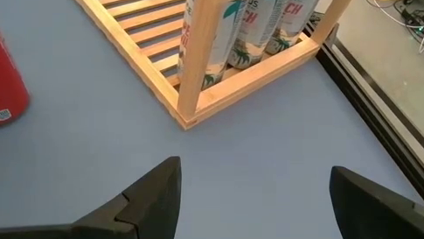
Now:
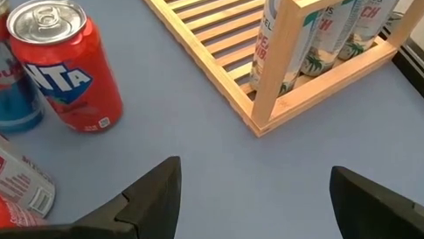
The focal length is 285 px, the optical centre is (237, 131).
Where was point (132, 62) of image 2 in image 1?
[42, 48]
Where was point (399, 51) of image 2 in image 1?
[321, 48]
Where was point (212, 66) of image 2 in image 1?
[136, 56]
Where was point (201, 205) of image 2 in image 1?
hidden
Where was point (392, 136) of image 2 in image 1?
[314, 127]
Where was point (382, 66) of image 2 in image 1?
[307, 62]
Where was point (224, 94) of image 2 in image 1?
[149, 86]
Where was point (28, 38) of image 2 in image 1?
out of view
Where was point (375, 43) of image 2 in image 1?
[300, 39]
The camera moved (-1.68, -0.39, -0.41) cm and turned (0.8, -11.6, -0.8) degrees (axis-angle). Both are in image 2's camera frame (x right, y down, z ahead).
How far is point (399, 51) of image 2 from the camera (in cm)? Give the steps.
Match in image 1: (321, 48)
Lens distortion: small
Without the rotation = (321, 48) rotated by (-0.8, 11.6, 0.8) degrees = (389, 47)
Shift in x = 389 - 399 = -10 px
Pixels from centre = 389 - 237 = 152 px
Depth = (focal length · move right - pixels from centre · move ahead) / shift = (285 · (-1.68) - 152 · (-0.41)) / (-10) = (-478.8 - (-62.32)) / (-10) = -416.48 / (-10) = 41.6 cm
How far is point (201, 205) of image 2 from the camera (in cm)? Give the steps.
Match in image 1: hidden, so can't triangulate
Depth by eye ≈ 27.8 cm
